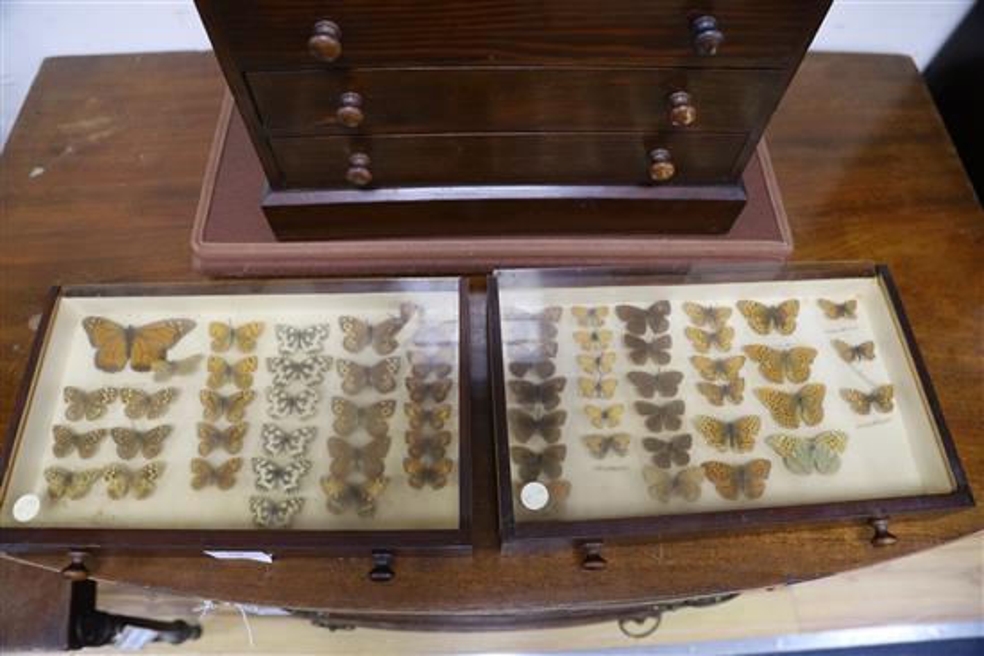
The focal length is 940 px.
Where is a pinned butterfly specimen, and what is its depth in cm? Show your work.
Position in the image: (133, 342)
Endpoints: (93, 345), (194, 328)
Apparent span = sqrt((194 - 93)**2 + (345 - 328)**2) = 102 px
Real span ~ 8.5 cm
Depth = focal length * real span / apparent span = 940 * 8.5 / 102 = 78.3 cm
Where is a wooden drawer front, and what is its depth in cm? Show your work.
Position in the image: (510, 100)
Endpoints: (258, 100), (773, 100)
Apparent span = 773 - 258 = 515 px
Real span ~ 37.9 cm
Depth = focal length * real span / apparent span = 940 * 37.9 / 515 = 69.2 cm
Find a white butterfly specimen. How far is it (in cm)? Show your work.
Position in the image: (299, 369)
Endpoints: (269, 369), (330, 369)
Apparent span = 330 - 269 = 61 px
Real span ~ 5.1 cm
Depth = focal length * real span / apparent span = 940 * 5.1 / 61 = 78.6 cm
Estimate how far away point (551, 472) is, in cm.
72.6
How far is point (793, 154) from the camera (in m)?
0.887
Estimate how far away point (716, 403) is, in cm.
78.1
